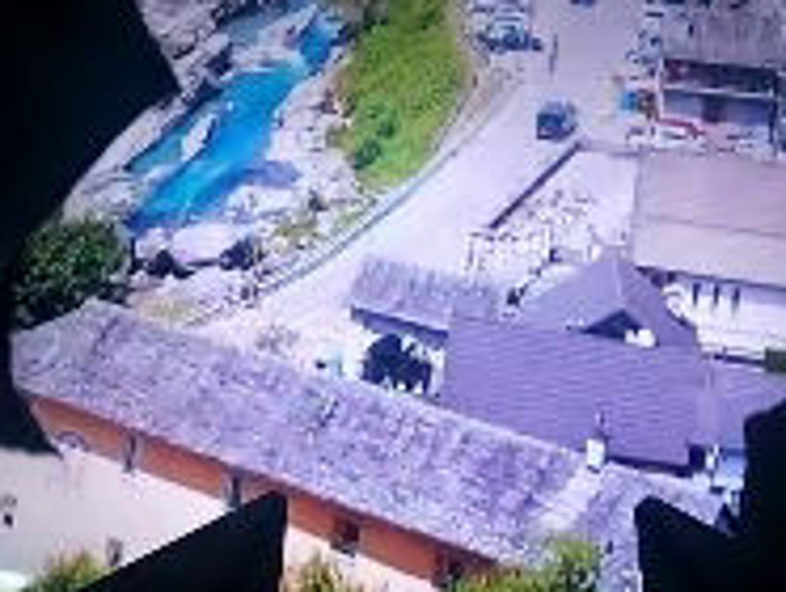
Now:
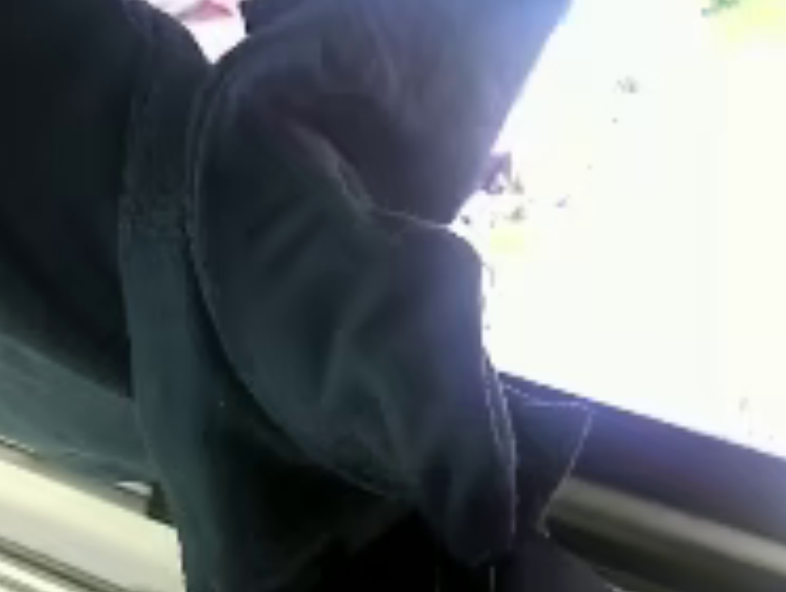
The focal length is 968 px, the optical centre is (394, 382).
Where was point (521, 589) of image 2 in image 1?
on the gripper
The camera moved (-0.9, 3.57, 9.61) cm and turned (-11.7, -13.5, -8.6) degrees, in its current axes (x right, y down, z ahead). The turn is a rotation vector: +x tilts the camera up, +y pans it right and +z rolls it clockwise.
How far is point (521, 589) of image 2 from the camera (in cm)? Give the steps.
Same point in image 1: it moves with the camera, so can't triangulate
Depth by eye ≈ 12.8 cm
